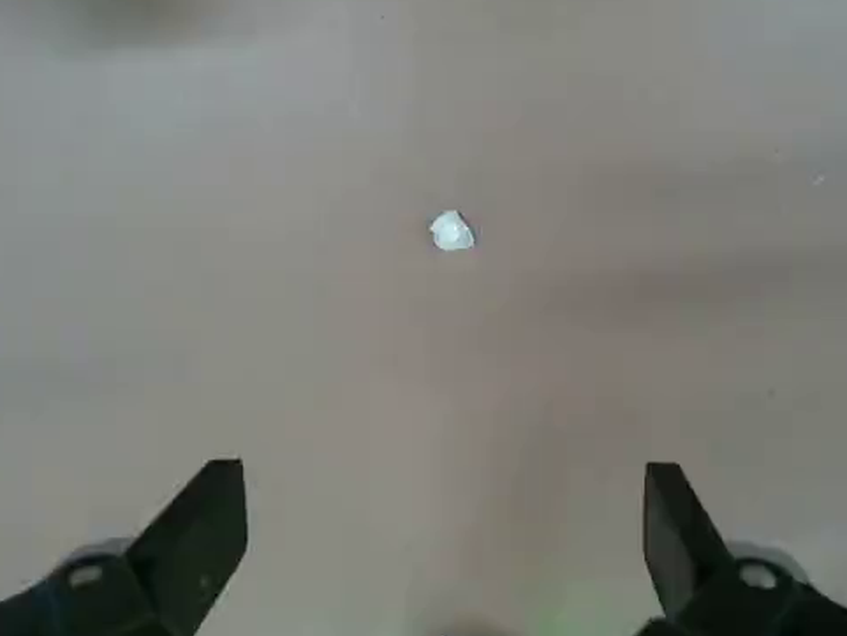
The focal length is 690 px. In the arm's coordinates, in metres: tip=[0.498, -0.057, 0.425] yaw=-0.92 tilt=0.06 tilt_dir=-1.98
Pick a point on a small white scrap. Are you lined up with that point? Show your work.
Small white scrap: at (449, 228)
Spot straight below the gripper: (468, 221)
Error right in the picture ≈ -0.016 m
Error up in the picture ≈ -0.005 m
Picture right, in the arm's axes = (cos(yaw), sin(yaw)) = (cos(-0.92), sin(-0.92)) = (0.606, -0.796)
Picture up, in the arm's axes = (-sin(yaw), cos(yaw)) = (0.796, 0.606)
Move = error right × picture right + error up × picture up = -0.016 × (0.606, -0.796) + (-0.005) × (0.796, 0.606) = (-0.014, 0.010) m
Goal = tip + move = (0.498, -0.057) + (-0.014, 0.010) = (0.484, -0.047) m
Length of the move = √((-0.014)² + 0.010²) = 0.017 m
Lined up (within 0.02 m)? 0.017 < 0.02, so yes
